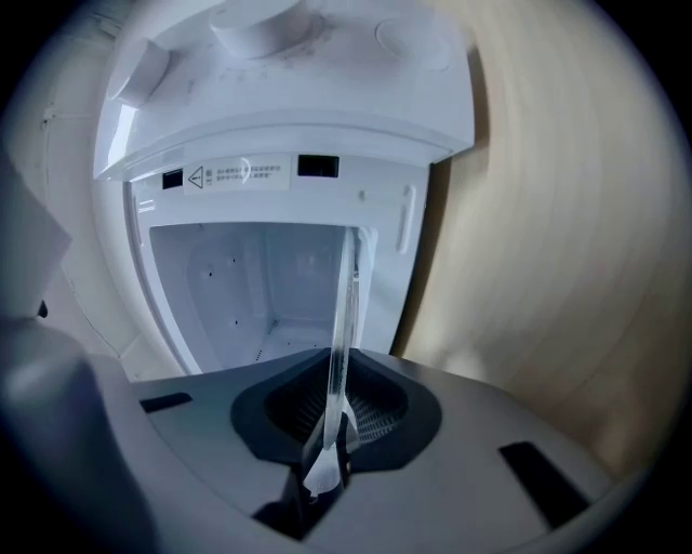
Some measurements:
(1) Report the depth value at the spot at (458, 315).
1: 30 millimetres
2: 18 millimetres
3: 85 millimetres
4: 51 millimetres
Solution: 3: 85 millimetres
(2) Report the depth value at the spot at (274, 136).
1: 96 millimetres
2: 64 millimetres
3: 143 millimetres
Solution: 2: 64 millimetres
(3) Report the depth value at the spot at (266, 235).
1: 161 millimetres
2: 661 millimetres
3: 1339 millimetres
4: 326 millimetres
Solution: 4: 326 millimetres
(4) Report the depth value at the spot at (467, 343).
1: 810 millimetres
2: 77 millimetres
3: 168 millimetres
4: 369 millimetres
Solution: 2: 77 millimetres
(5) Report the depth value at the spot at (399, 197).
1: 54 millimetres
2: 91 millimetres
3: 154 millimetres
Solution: 2: 91 millimetres
